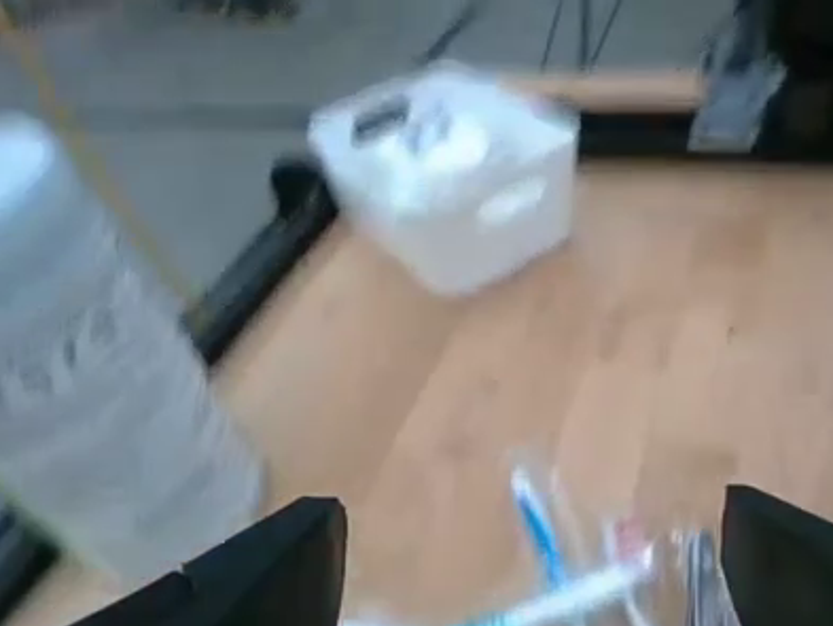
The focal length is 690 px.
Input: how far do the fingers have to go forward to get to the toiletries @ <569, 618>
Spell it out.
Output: Fifteen centimetres.
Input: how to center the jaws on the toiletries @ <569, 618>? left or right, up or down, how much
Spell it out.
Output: Three centimetres right and fourteen centimetres down.
